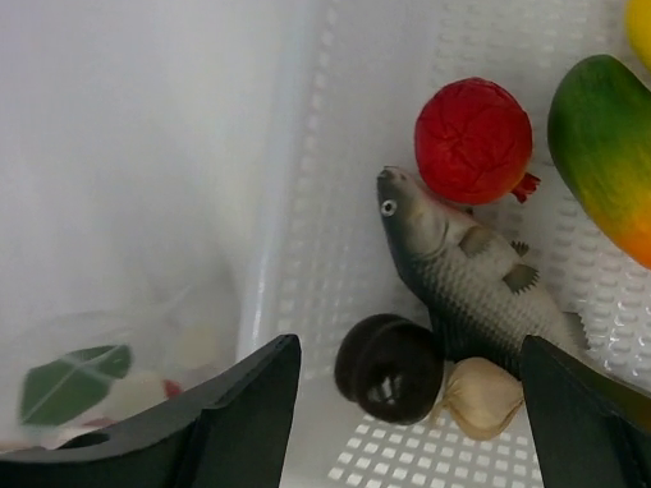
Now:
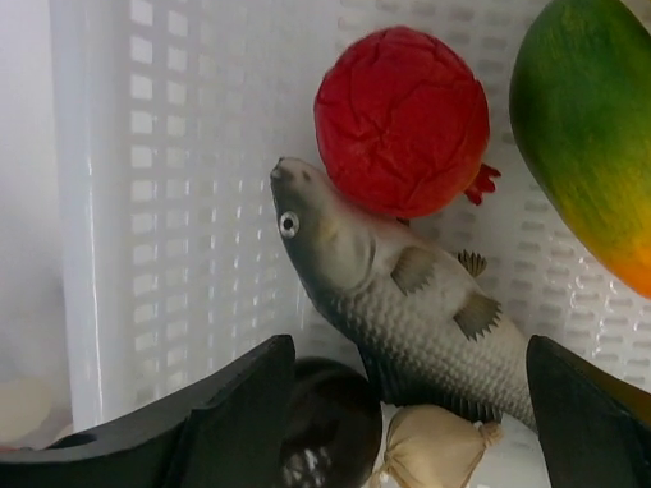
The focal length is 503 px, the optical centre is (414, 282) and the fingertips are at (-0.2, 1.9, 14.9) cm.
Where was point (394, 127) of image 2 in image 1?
[469, 132]
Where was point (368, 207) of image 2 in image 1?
[446, 195]
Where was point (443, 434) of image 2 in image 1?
[491, 374]
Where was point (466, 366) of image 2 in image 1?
[511, 320]
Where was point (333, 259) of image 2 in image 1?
[418, 232]
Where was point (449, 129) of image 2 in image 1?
[504, 135]
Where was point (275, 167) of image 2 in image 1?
[382, 172]
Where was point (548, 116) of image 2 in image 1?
[571, 133]
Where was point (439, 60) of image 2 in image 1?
[499, 95]
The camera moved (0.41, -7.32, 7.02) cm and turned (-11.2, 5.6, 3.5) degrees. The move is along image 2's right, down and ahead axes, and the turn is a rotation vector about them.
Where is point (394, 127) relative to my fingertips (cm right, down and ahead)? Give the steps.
Match in image 1: (469, 132)
Lens distortion: small
Without the rotation = (469, 132) rotated by (11.2, -5.6, -3.5) degrees = (409, 16)
Parallax in y = 16 - 127 = -111 px
Pixels from centre = 16 - 282 = -266 px
Depth = (focal length · move down - pixels from centre · move ahead) / parallax = (503 · (-7.32) - (-266) · 7.02) / (-111) = (-3681.96 - (-1867.32)) / (-111) = -1814.64 / (-111) = 16.3 cm
Right of the camera = (x - centre x) · depth / focal length = (394 - 414) · 16.3 / 503 = -0.6 cm
Down from the camera = (y - centre y) · depth / focal length = (127 - 282) · 16.3 / 503 = -5.0 cm
From the fingertips = (right, down, depth) - fingertips = (-0.6, -5.0, 16.3) - (-0.2, 1.9, 14.9) = (-0.4, -6.9, 1.4) cm
Between the fingers? no
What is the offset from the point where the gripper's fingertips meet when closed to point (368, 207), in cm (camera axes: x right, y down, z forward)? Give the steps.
Match in image 1: (446, 195)
Lens distortion: small
Without the rotation = (446, 195) rotated by (11.2, -5.6, -3.5) degrees = (388, 89)
Parallax in y = 89 - 207 = -118 px
Pixels from centre = 89 - 282 = -193 px
Depth = (focal length · move down - pixels from centre · move ahead) / parallax = (503 · (-7.32) - (-193) · 7.02) / (-118) = (-3681.96 - (-1354.86)) / (-118) = -2327.1 / (-118) = 19.7 cm
Right of the camera = (x - centre x) · depth / focal length = (368 - 414) · 19.7 / 503 = -1.8 cm
Down from the camera = (y - centre y) · depth / focal length = (207 - 282) · 19.7 / 503 = -2.9 cm
From the fingertips = (right, down, depth) - fingertips = (-1.8, -2.9, 19.7) - (-0.2, 1.9, 14.9) = (-1.6, -4.8, 4.8) cm
Between the fingers? no
